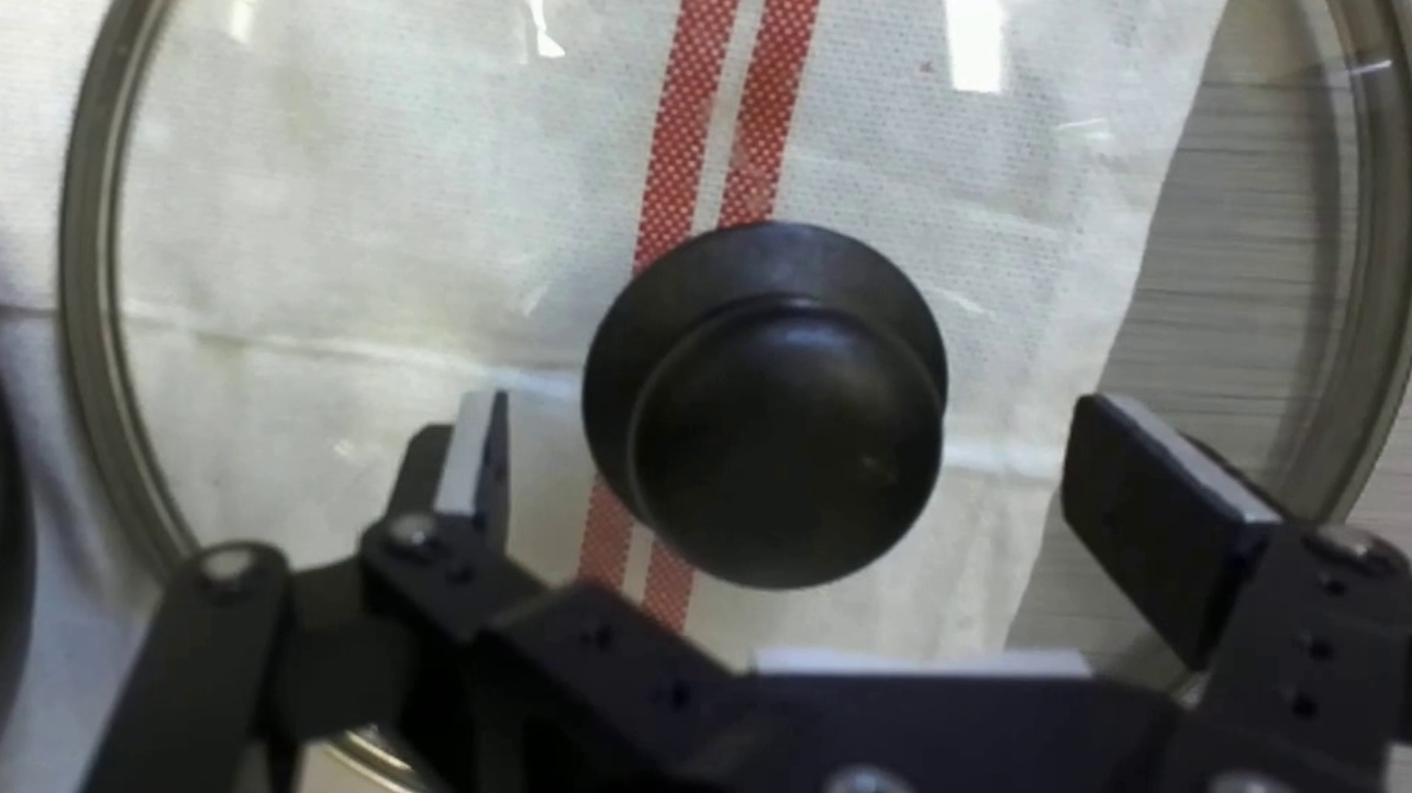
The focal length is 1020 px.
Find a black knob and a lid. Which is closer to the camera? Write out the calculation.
Black knob: at (765, 374), depth ≈ 14.9 cm
Lid: at (512, 45), depth ≈ 18.3 cm
Compare the depths: 14.9 < 18.3
Closer to the camera: black knob
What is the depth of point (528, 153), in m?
0.189
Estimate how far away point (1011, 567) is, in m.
0.215
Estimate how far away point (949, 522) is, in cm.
21.2
